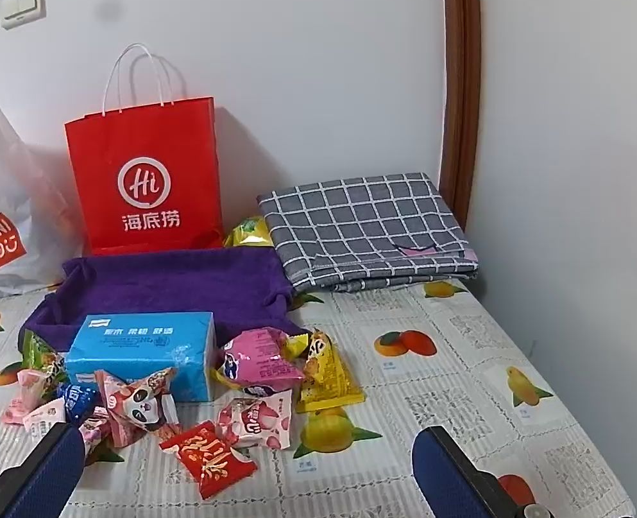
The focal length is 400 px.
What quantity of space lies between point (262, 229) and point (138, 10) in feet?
1.471

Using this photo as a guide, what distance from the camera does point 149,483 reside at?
0.274 metres

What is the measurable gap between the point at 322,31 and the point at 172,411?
2.115 ft

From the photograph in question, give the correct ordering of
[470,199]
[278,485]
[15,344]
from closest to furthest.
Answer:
[278,485] → [15,344] → [470,199]

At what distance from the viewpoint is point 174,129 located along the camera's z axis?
0.533m

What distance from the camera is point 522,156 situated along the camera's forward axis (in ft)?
1.994

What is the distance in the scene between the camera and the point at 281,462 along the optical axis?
313 mm

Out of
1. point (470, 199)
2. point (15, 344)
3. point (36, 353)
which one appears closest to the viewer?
point (36, 353)

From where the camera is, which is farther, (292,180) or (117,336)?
(292,180)

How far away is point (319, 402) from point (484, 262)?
52.0 centimetres

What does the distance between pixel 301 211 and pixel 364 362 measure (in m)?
0.316

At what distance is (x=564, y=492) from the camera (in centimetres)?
27.6

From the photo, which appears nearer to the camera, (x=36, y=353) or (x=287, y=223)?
(x=36, y=353)

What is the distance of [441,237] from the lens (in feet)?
2.255

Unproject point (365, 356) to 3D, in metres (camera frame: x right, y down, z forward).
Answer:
(0.057, 0.112, 0.452)

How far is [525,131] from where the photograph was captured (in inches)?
23.14

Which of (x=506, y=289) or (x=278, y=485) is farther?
(x=506, y=289)

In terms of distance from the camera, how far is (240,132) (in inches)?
26.55

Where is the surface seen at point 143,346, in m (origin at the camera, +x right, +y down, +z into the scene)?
(-0.173, 0.085, 0.358)

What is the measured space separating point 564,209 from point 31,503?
0.668 m

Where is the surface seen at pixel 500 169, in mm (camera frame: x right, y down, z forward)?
(343, -173, 673)

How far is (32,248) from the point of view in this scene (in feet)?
1.674

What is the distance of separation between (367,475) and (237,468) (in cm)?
11.3
